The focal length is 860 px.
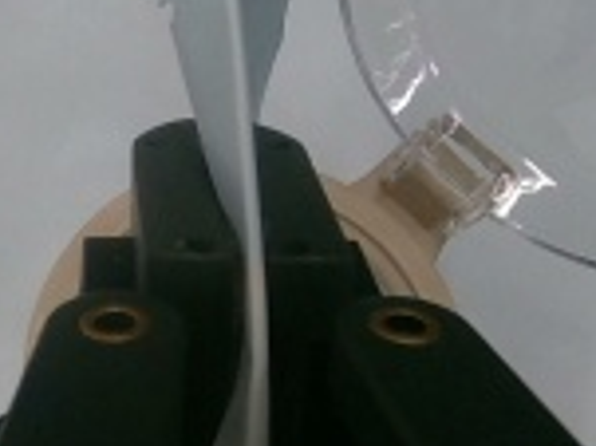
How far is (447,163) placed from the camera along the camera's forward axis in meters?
0.155

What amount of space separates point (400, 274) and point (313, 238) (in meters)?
0.071

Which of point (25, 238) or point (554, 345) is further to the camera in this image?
point (554, 345)

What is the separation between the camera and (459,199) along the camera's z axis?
157 mm

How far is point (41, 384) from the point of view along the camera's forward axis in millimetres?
68

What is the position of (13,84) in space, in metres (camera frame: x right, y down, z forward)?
(-0.086, -0.042, 0.249)

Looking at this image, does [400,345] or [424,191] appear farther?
[424,191]

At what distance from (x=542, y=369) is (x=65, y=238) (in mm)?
144

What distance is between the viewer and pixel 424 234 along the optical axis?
166 mm

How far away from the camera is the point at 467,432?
6.9cm

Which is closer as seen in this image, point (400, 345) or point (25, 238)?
point (400, 345)

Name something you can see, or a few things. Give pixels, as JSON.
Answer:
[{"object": "wooden ring", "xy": [80, 282]}]

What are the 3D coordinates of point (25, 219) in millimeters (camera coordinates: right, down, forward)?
(-79, -1, 241)

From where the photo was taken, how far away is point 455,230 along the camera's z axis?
163mm

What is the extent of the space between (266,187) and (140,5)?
0.178 m

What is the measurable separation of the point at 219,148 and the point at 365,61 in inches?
1.82

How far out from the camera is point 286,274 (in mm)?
90

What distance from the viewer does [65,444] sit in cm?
6.2
